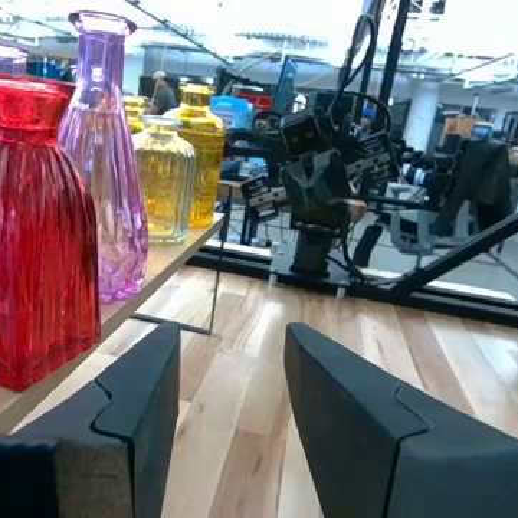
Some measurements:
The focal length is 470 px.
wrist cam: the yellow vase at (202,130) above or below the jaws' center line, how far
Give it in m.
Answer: up: 0.026
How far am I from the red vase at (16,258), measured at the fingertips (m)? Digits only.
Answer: 0.097
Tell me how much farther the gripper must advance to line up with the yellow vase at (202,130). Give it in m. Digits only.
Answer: 0.318
